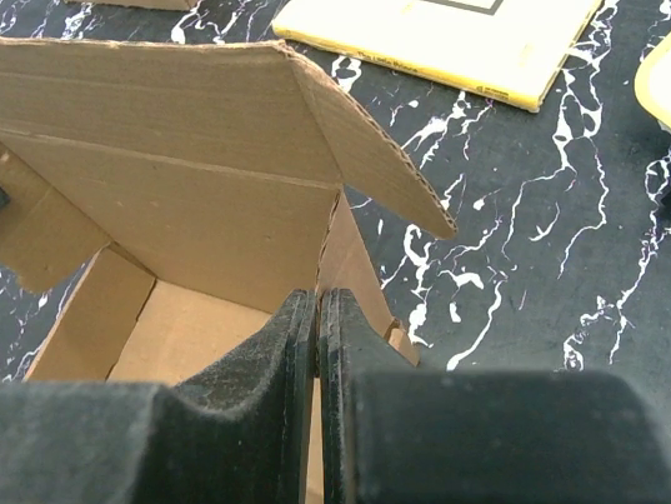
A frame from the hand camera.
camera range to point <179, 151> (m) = 0.166
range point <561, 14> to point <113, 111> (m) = 0.291
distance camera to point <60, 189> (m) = 0.239
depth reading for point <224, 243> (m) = 0.221
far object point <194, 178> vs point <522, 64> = point <522, 64>
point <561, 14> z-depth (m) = 0.314
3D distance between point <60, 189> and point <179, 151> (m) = 0.109
